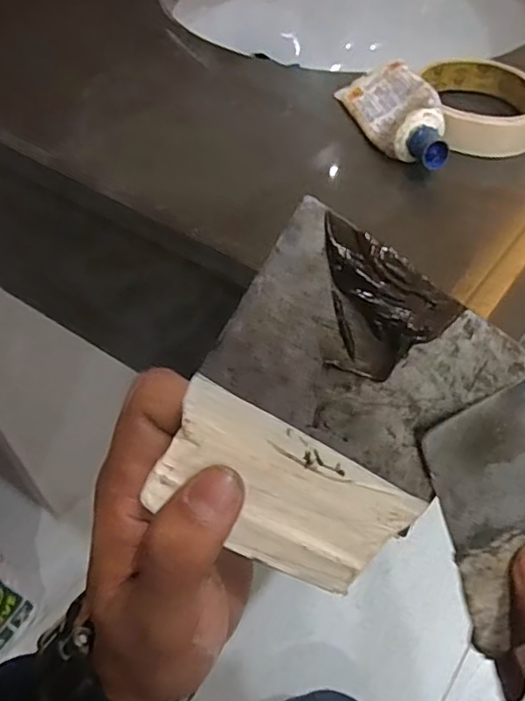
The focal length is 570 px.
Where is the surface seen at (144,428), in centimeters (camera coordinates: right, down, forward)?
(-3.7, 2.5, 18.5)

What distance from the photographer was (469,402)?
0.175 metres

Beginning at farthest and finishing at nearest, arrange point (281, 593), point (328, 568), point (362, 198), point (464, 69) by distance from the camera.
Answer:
point (281, 593), point (464, 69), point (362, 198), point (328, 568)

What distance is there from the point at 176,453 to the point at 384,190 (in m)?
0.201

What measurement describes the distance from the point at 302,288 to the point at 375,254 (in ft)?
0.072

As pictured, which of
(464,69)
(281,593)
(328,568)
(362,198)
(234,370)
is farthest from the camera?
(281,593)

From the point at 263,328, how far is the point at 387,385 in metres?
0.042

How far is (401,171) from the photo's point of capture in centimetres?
32.9

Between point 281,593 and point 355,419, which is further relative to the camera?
point 281,593

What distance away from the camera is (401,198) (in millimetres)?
309

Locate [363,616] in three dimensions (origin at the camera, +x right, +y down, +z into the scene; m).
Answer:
(0.174, 0.456, 0.925)

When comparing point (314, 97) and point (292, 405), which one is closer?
point (292, 405)

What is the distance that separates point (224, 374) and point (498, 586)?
0.125m

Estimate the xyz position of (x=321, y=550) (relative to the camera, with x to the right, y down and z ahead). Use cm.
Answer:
(2.0, 6.8, 18.8)

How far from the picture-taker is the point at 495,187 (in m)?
0.326

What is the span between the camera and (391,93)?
35.7cm

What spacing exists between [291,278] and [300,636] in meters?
0.909

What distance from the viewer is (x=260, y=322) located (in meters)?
0.165

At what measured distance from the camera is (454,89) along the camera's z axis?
0.393 meters

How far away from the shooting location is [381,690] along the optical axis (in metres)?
0.856

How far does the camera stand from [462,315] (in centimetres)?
16.8

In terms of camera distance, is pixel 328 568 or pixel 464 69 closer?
pixel 328 568

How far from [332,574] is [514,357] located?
97 mm
